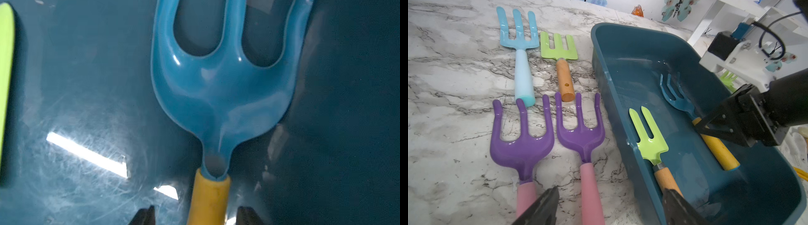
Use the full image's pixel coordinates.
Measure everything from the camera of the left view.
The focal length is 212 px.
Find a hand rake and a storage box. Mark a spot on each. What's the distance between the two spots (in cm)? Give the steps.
Hand rake: pixel (223, 90), depth ≈ 9.9 cm
Storage box: pixel (81, 46), depth ≈ 9.8 cm
Difference in the image plane ≈ 6.8 cm
Depth difference = 9.9 - 9.8 = 0.1 cm
Straight-line distance = sqrt(difference in the image plane^2 + depth difference^2) = sqrt(6.8^2 + 0.1^2) = 6.8 cm
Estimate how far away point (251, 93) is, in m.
0.100
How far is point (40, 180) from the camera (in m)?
0.107
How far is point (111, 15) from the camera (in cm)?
9.6
